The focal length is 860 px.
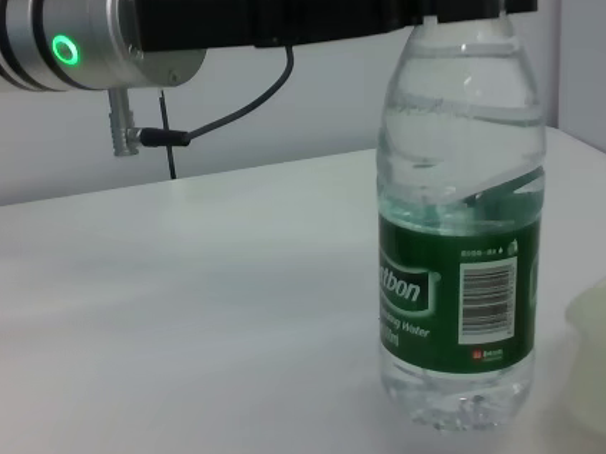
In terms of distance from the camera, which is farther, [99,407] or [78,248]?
[78,248]

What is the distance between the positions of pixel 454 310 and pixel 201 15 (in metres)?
0.145

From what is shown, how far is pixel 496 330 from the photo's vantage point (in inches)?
13.21

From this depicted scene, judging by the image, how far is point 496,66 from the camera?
30.3 centimetres

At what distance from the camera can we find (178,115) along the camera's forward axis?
0.755 m

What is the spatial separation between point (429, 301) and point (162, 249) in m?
0.317

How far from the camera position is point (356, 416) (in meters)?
0.422

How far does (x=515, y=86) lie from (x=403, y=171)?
5.1 cm

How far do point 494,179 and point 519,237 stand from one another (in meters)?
0.025

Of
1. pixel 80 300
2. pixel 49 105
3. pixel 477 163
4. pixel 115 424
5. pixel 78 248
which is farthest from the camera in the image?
pixel 49 105

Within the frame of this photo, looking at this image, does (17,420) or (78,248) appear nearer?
(17,420)

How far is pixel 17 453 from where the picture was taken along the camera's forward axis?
1.370 ft

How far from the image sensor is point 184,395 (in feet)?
1.471

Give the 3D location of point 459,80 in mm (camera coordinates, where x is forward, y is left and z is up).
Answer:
(304, -55, 52)

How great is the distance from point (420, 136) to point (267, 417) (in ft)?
0.586

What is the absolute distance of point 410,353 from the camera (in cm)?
35.0

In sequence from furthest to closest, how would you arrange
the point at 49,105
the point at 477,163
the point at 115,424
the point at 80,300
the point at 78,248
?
the point at 49,105, the point at 78,248, the point at 80,300, the point at 115,424, the point at 477,163

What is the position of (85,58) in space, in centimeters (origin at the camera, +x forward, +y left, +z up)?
(34.1, 8.5, 6.6)

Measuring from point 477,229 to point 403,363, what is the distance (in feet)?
0.230

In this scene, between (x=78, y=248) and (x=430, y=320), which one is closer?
(x=430, y=320)

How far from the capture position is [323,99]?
0.780 m

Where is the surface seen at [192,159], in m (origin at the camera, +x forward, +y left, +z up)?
(0.773, 0.098, 0.060)

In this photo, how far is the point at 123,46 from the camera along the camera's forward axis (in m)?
0.328
